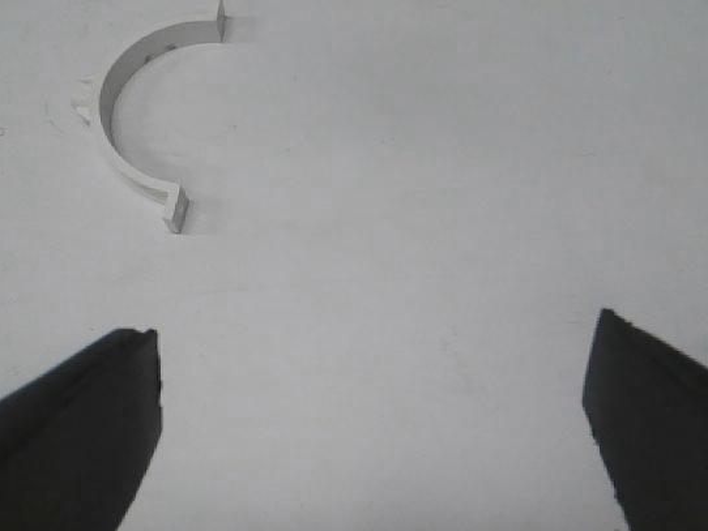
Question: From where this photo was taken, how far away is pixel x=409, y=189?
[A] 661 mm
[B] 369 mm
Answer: B

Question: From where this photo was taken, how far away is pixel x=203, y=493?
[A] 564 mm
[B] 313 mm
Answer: B

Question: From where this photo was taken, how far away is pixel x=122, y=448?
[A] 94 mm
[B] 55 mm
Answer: A

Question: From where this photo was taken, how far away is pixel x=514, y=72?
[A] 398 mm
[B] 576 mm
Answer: A

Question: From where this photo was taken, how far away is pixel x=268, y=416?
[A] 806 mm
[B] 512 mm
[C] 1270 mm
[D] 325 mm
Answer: D

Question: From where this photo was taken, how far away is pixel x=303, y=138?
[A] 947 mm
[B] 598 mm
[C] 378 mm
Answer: C

